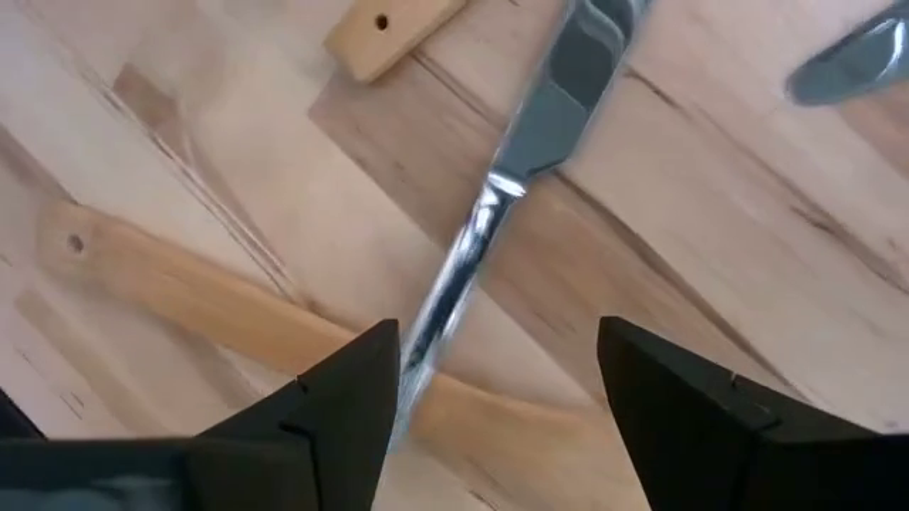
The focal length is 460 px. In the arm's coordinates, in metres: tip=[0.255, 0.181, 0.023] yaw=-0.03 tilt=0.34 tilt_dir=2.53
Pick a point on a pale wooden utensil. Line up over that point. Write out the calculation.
Pale wooden utensil: pixel (213, 312)
Spot straight below the gripper: (526, 299)
Error right in the image ≈ -0.113 m
Error up in the image ≈ -0.012 m
Image right, in the arm's axes = (cos(yaw), sin(yaw)) = (cos(-0.03), sin(-0.03)) = (1.000, -0.030)
Image up, in the arm's axes = (-sin(yaw), cos(yaw)) = (0.030, 1.000)
Move = error right · image right + error up · image up = -0.113 · (1.000, -0.030) + (-0.012) · (0.030, 1.000) = (-0.113, -0.009) m
New position = tip + move = (0.255, 0.181) + (-0.113, -0.009) = (0.142, 0.172) m
Distance to move = √((-0.113)² + (-0.009)²) = 0.113 m
Lined up already (within 0.02 m)? 0.113 ≥ 0.02, so no
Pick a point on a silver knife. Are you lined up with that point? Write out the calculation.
Silver knife: pixel (489, 226)
Spot straight below the gripper: (526, 299)
Error right in the image ≈ -0.012 m
Error up in the image ≈ 0.023 m
Image right, in the arm's axes = (cos(yaw), sin(yaw)) = (cos(-0.03), sin(-0.03)) = (1.000, -0.030)
Image up, in the arm's axes = (-sin(yaw), cos(yaw)) = (0.030, 1.000)
Move = error right · image right + error up · image up = -0.012 · (1.000, -0.030) + 0.023 · (0.030, 1.000) = (-0.011, 0.023) m
New position = tip + move = (0.255, 0.181) + (-0.011, 0.023) = (0.244, 0.204) m
Distance to move = √((-0.011)² + 0.023²) = 0.025 m
Lined up (within 0.02 m)? 0.025 ≥ 0.02, so no
